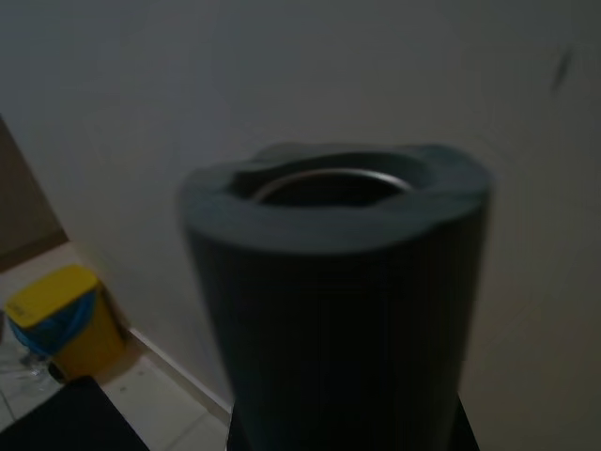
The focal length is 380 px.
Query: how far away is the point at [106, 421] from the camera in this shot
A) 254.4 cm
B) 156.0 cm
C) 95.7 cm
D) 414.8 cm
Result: C
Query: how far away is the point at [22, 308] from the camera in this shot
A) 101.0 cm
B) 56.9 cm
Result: A
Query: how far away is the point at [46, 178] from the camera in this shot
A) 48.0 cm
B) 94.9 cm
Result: B
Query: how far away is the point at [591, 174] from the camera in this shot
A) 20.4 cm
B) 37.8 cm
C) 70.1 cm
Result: A
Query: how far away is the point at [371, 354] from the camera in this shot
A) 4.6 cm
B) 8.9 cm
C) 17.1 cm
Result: B
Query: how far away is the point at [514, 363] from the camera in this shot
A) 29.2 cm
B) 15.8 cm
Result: A
